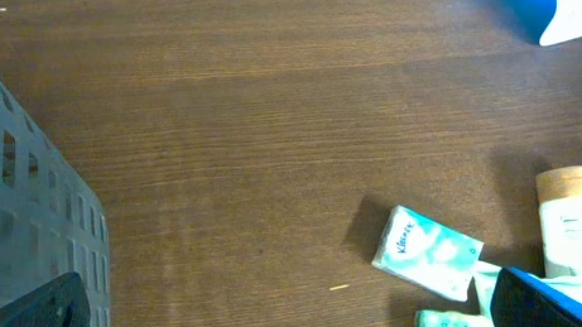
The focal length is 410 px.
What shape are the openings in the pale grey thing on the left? They are narrow upright slots, like tall rectangles with rounded ends.
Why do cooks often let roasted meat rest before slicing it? Resting helps the meat hold on to its juices when it is cut.
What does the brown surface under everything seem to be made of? Wood, or something wood-grained
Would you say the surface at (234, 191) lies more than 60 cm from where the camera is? No.
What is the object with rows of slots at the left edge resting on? It is resting on a brown wooden surface.
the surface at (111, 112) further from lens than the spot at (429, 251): Yes.
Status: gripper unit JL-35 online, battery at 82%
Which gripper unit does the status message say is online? JL-35
